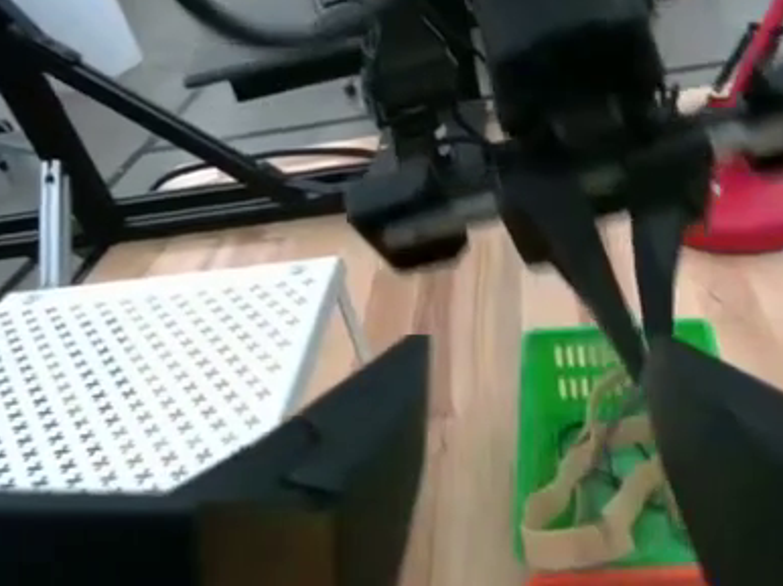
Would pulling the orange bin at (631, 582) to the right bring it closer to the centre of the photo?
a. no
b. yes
a
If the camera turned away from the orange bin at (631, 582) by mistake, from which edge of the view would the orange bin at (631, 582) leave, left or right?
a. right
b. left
a
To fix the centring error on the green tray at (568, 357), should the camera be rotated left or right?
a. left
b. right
b
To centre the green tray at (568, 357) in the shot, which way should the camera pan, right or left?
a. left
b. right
b
